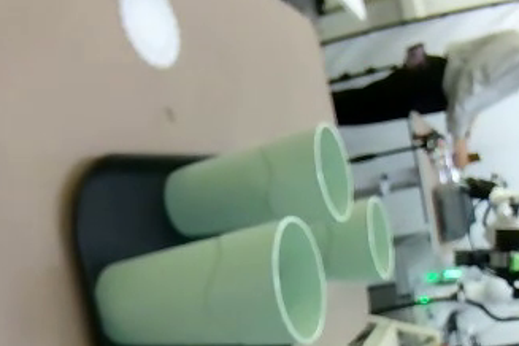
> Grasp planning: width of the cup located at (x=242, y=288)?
72 mm.
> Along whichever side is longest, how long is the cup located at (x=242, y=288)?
170 mm.
